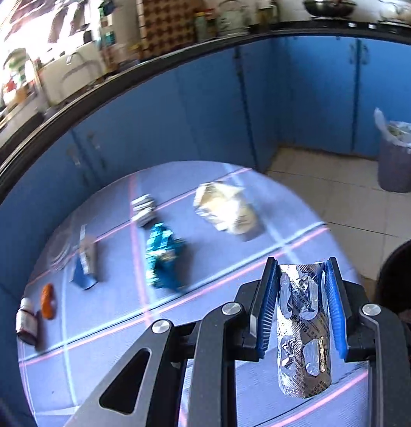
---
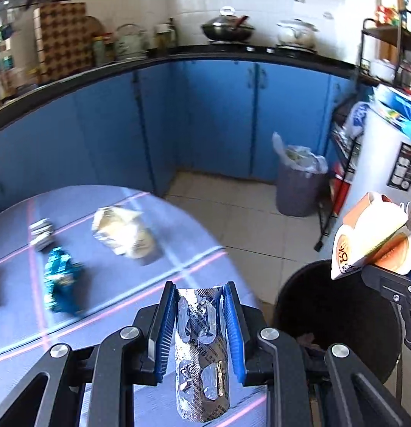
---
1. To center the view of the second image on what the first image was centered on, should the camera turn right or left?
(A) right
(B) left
(B) left
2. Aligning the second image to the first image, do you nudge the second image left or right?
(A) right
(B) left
(A) right
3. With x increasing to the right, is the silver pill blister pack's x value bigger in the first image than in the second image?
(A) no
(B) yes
(B) yes
